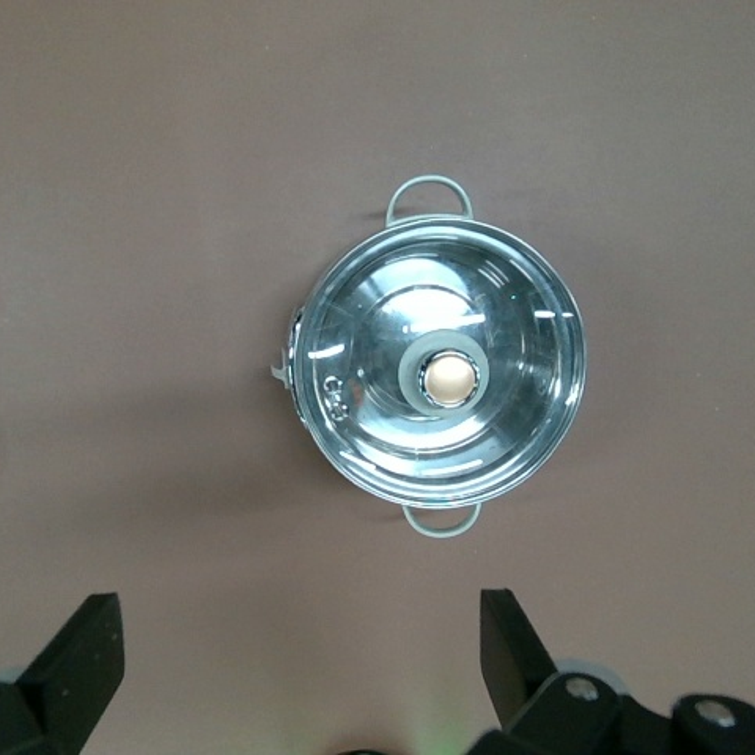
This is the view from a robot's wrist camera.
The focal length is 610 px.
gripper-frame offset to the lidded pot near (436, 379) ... Right: 83mm, up: 26mm, forward: 292mm
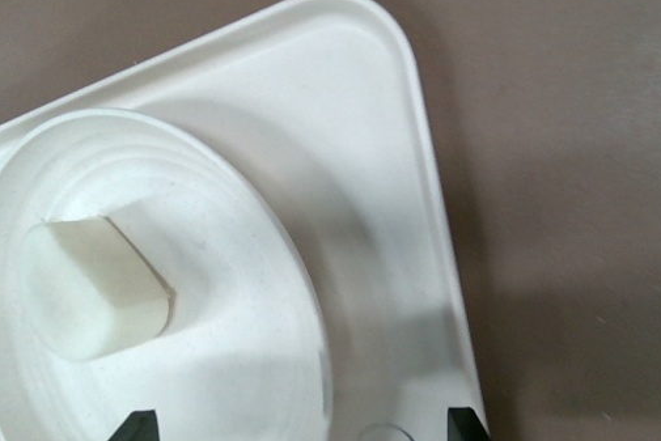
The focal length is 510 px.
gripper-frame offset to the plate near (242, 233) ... Left: 27mm, up: 55mm, forward: 50mm
